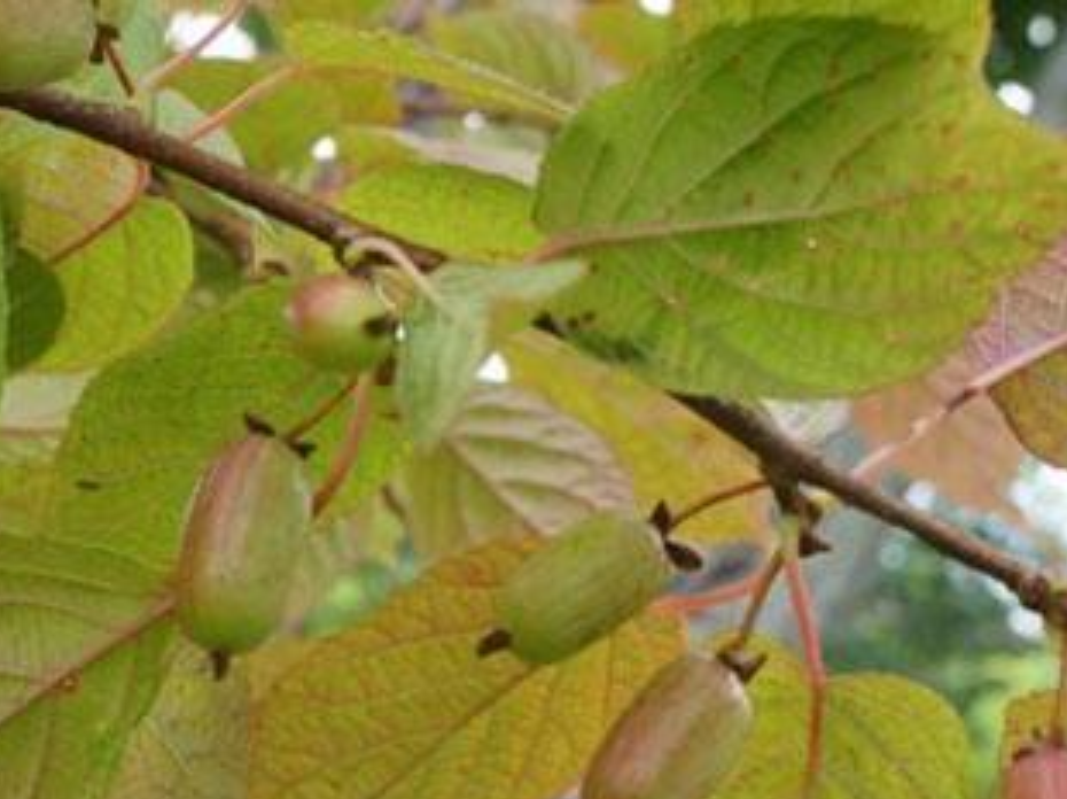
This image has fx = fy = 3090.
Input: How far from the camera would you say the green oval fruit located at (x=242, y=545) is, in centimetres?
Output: 34.9
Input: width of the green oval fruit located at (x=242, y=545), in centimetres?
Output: 1.3
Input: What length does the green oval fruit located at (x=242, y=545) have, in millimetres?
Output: 26
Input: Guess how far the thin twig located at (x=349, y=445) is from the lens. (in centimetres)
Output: 37.4
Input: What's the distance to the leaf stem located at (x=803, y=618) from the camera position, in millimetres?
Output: 404
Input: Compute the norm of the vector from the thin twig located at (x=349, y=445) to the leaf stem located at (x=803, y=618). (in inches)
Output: 2.8
